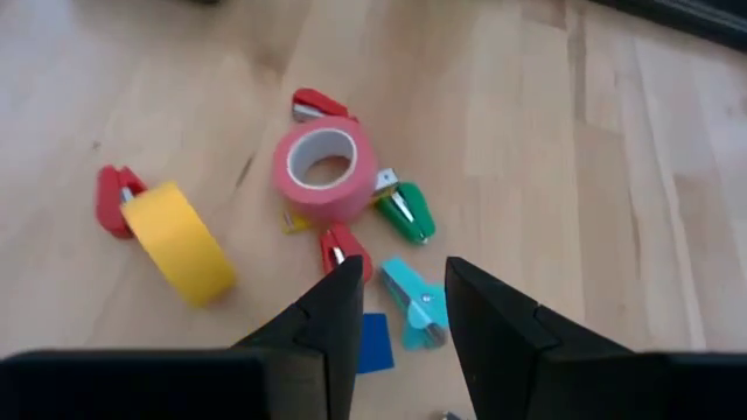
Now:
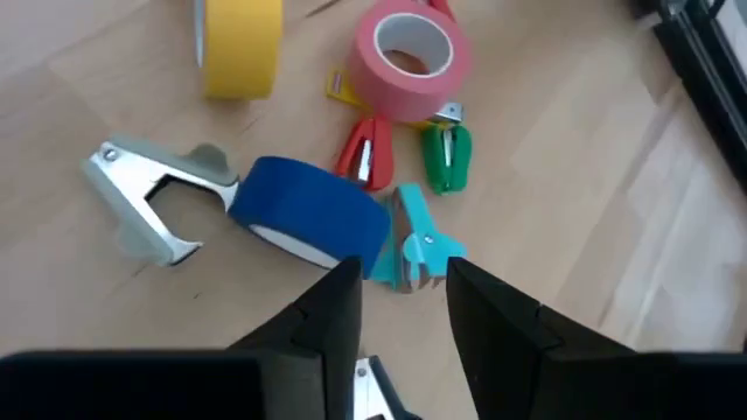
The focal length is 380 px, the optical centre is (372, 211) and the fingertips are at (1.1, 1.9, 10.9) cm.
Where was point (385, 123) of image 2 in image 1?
[342, 225]
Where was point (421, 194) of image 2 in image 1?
[403, 262]
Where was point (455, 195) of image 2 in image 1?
[434, 237]
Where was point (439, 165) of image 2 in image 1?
[404, 223]
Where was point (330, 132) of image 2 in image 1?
[307, 260]
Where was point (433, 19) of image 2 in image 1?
[326, 125]
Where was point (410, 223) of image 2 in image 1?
[405, 293]
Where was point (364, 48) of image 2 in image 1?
[288, 188]
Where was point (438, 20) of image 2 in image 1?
[330, 124]
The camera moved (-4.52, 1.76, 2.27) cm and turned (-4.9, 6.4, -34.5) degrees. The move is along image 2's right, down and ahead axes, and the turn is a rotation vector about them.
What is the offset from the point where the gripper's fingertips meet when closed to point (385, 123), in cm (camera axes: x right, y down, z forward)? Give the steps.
In image 1: (342, 225)
Lens distortion: small
Without the rotation = (342, 225) rotated by (4.9, -6.4, 34.5) degrees = (308, 162)
Disparity in x = 308 − 385 = -77 px
Pixels from centre = 308 − 372 = -64 px
Depth = (focal length × move right − pixels from centre × move ahead) / disparity = (380 × (-4.52) − (-64) × 2.27) / (-77) = (-1717.6 − (-145.28)) / (-77) = -1572.32 / (-77) = 20.4 cm
Right of the camera = (x − centre x) × depth / focal length = (385 − 372) × 20.4 / 380 = 0.7 cm
Down from the camera = (y − centre y) × depth / focal length = (123 − 211) × 20.4 / 380 = -4.7 cm
From the fingertips = (right, down, depth) − fingertips = (0.7, -4.7, 20.4) − (1.1, 1.9, 10.9) = (-0.4, -6.6, 9.5) cm
Is that point where the fingertips would close? no
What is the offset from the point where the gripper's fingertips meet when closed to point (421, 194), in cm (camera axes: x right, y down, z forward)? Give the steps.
In image 1: (403, 262)
Lens distortion: small
Without the rotation = (403, 262) rotated by (4.9, -6.4, 34.5) degrees = (338, 227)
Disparity in x = 338 − 421 = -83 px
Pixels from centre = 338 − 372 = -34 px
Depth = (focal length × move right − pixels from centre × move ahead) / disparity = (380 × (-4.52) − (-34) × 2.27) / (-83) = (-1717.6 − (-77.18)) / (-83) = -1640.42 / (-83) = 19.8 cm
Right of the camera = (x − centre x) × depth / focal length = (421 − 372) × 19.8 / 380 = 2.6 cm
Down from the camera = (y − centre y) × depth / focal length = (194 − 211) × 19.8 / 380 = -0.9 cm
From the fingertips = (right, down, depth) − fingertips = (2.6, -0.9, 19.8) − (1.1, 1.9, 10.9) = (1.5, -2.8, 8.9) cm
Is that point where the fingertips would close? no
